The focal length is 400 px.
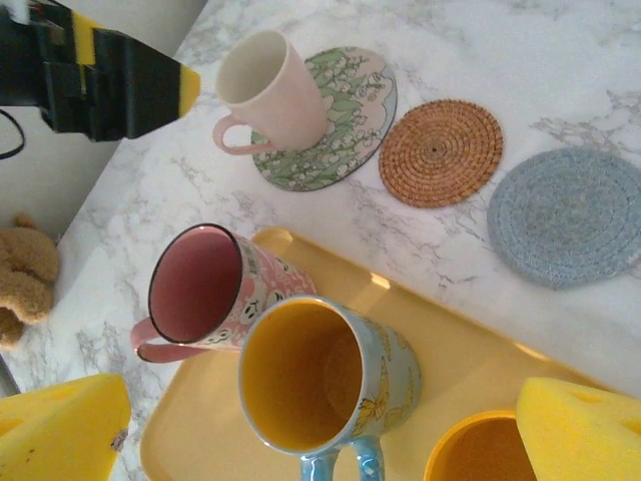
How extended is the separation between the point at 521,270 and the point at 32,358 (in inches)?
24.20

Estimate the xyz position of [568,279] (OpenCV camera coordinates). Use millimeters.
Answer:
(171, 24, 270)

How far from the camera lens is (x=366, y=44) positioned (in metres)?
0.438

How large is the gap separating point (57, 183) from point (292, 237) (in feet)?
1.501

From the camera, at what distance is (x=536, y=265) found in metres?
0.282

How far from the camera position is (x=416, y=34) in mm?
409

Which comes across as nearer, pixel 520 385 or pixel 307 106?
pixel 520 385

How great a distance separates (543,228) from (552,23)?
0.194 m

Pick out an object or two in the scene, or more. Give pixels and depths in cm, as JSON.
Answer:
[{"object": "tray", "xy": [471, 372], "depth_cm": 28.0}]

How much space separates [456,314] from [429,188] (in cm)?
11.1

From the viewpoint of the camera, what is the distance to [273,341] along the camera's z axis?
0.835 ft

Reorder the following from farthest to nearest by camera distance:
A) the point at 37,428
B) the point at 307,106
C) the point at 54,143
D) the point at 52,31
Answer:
1. the point at 54,143
2. the point at 307,106
3. the point at 52,31
4. the point at 37,428

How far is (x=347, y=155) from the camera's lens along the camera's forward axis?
0.396 metres

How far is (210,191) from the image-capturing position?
47.8 centimetres

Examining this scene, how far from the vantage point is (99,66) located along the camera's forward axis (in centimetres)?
23.0

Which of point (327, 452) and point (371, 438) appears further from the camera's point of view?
point (371, 438)

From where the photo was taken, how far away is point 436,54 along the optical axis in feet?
1.275

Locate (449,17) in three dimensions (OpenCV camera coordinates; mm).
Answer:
(131, -229, 396)
